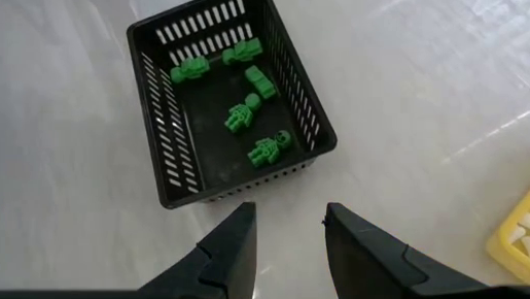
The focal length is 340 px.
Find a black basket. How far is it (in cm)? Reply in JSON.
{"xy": [205, 170], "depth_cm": 26.0}
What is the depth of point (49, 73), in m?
0.328
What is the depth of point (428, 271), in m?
0.065
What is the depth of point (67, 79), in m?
0.322
